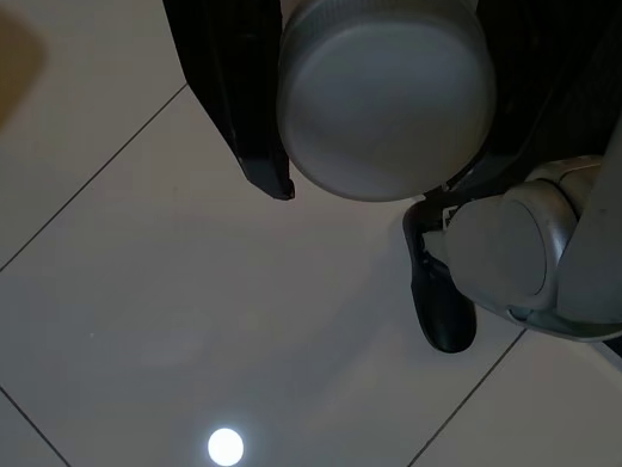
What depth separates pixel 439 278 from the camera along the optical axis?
560 mm

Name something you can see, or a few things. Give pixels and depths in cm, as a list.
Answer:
- round silver can [386, 79]: 7.6 cm

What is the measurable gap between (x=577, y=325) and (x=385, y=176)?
0.233 m

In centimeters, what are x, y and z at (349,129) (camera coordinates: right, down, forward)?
(0.7, -1.8, 8.3)

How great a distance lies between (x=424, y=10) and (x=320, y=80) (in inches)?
0.72

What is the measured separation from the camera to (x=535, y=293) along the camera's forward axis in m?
0.261

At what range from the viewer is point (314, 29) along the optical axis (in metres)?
0.073

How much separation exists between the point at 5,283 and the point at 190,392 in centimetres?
28.4

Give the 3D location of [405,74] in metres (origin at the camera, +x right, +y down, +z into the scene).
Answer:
(0.015, -0.025, 0.075)

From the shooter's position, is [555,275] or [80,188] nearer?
[555,275]

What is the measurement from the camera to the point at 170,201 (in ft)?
2.038

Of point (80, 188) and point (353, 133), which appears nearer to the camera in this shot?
point (353, 133)

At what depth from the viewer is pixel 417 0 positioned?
0.071 meters

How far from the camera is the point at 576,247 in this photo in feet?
0.724

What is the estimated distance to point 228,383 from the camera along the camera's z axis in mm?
563

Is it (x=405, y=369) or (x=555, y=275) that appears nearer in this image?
(x=555, y=275)

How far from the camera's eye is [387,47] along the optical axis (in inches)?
2.84

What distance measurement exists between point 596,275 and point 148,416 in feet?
1.706
